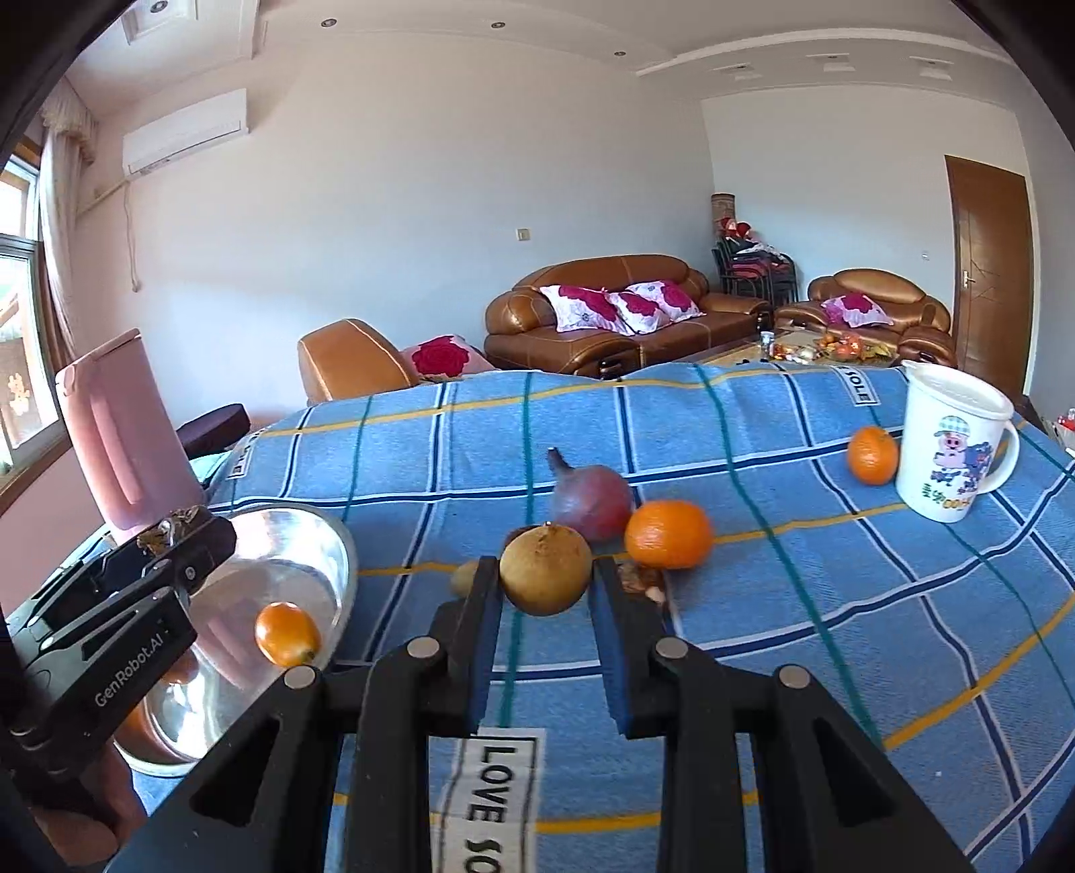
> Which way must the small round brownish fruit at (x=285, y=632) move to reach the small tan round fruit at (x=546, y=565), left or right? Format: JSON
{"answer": "right"}
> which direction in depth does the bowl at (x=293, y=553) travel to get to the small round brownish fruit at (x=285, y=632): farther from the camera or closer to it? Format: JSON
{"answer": "closer"}
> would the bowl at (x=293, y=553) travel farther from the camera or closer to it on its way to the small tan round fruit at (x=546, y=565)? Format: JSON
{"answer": "closer"}
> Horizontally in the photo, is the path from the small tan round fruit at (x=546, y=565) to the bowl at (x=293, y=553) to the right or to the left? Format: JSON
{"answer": "left"}
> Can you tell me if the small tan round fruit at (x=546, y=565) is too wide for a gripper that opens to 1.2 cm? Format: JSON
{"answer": true}
